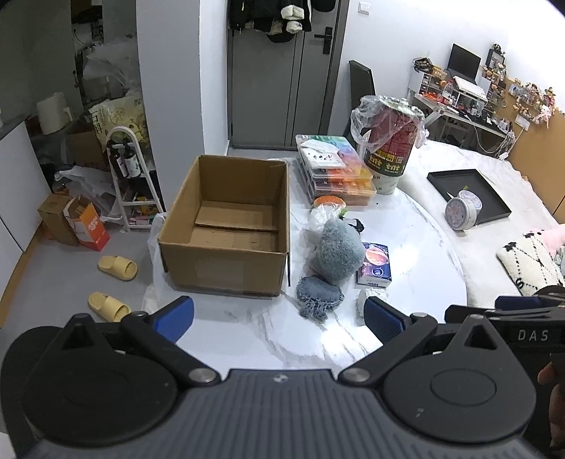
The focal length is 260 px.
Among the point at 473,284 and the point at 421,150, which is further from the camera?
the point at 421,150

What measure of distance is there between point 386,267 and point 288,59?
5.721 feet

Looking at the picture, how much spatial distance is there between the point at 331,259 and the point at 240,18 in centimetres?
163.8

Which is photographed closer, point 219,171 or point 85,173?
point 219,171

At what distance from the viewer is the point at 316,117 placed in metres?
1.898

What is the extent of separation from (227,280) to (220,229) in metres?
0.137

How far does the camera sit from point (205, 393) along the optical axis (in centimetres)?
5.2

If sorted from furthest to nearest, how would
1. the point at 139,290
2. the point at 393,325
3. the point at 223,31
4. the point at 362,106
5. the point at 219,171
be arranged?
1. the point at 223,31
2. the point at 139,290
3. the point at 362,106
4. the point at 219,171
5. the point at 393,325

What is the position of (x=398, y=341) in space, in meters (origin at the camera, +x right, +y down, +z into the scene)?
(0.038, 0.034, 0.073)

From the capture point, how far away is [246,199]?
18.92 inches

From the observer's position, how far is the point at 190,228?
41.4cm

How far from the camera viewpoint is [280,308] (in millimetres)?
352

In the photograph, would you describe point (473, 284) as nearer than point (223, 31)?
Yes

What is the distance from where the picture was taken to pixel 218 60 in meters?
1.176

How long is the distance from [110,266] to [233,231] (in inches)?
40.32

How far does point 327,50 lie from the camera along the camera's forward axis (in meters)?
1.498

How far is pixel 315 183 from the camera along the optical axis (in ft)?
1.612

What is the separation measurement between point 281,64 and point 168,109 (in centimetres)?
107.4

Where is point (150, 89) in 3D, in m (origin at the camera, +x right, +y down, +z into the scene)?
(-0.508, -0.582, 0.830)

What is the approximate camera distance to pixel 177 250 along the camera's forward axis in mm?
291

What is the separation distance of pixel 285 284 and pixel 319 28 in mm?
1814

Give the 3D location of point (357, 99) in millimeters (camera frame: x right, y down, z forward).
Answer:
(548, -966, 1612)

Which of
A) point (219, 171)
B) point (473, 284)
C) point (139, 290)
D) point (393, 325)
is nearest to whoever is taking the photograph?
point (393, 325)
